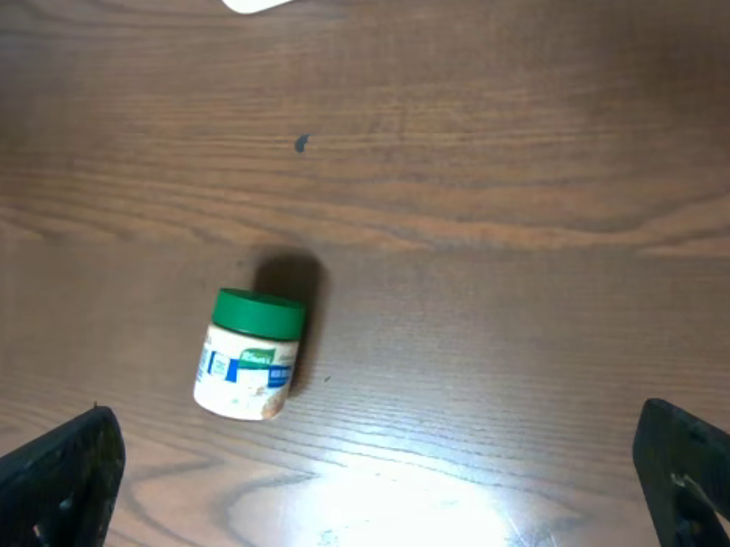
| fingertip-to-green-lidded jar at (x=257, y=320) distance | 26.7 cm |
